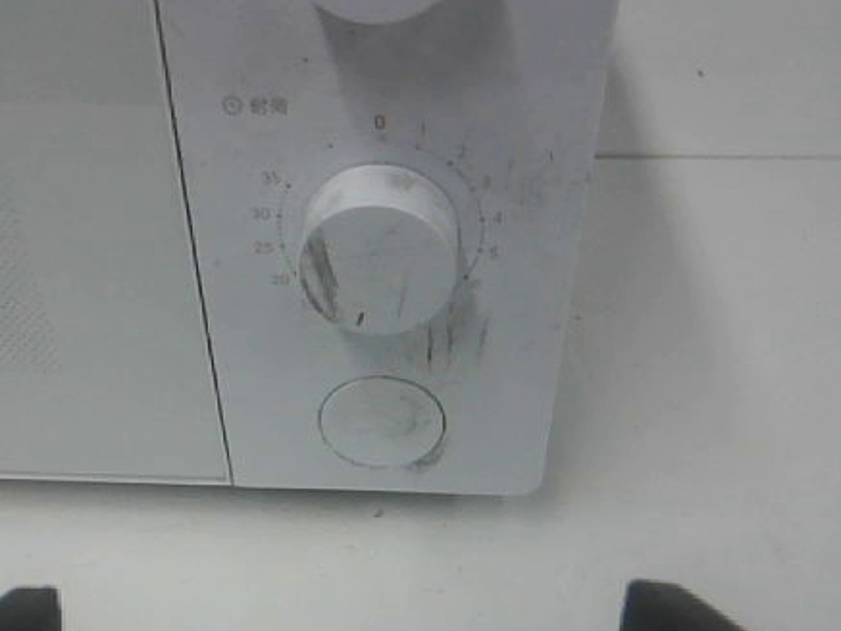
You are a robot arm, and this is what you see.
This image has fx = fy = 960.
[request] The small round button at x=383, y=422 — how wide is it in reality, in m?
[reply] Roughly 0.035m
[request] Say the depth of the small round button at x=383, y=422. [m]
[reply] Roughly 0.271m
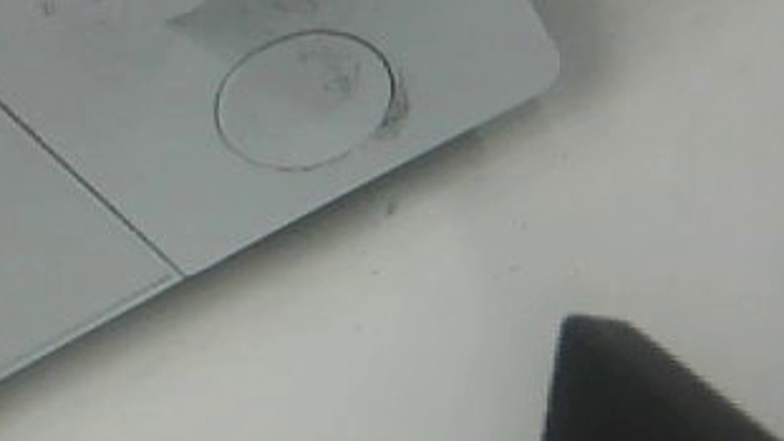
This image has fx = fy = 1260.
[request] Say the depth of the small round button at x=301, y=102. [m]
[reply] Roughly 0.245m
